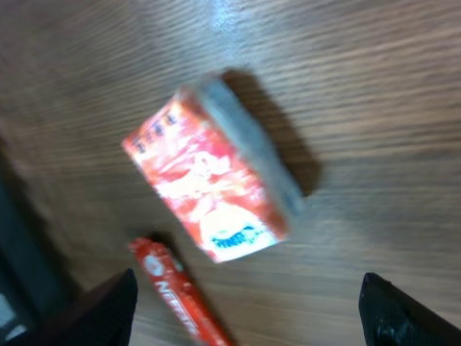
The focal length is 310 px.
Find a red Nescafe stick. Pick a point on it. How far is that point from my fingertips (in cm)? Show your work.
Where the fingertips would meet: at (247, 286), depth ≈ 9.5 cm
Red Nescafe stick: at (175, 287), depth ≈ 20.0 cm
Forward = object depth - fingertip depth = 20.0 - 9.5 = 10.5 cm
Right of the fingertips ≈ -4.7 cm
Down from the fingertips ≈ 4.0 cm
Total distance = √(forward² + right² + down²) = √(10.5² + (-4.7)² + 4.0²) = 12.2 cm
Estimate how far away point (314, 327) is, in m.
0.180
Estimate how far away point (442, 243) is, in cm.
12.7
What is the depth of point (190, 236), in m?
0.192
